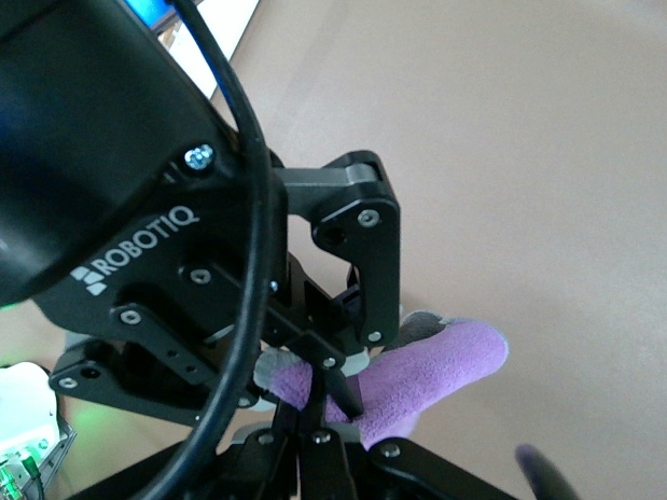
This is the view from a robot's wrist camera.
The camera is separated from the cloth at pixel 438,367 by 16.8cm.
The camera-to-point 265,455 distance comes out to 10.9cm.
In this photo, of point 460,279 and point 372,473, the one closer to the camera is point 372,473.
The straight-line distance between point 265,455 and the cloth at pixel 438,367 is 8.4cm.
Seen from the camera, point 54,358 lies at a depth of 72.0cm.
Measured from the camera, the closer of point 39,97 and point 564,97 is point 39,97.
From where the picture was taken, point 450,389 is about 16.9cm away.
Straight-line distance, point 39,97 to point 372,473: 11.5cm.
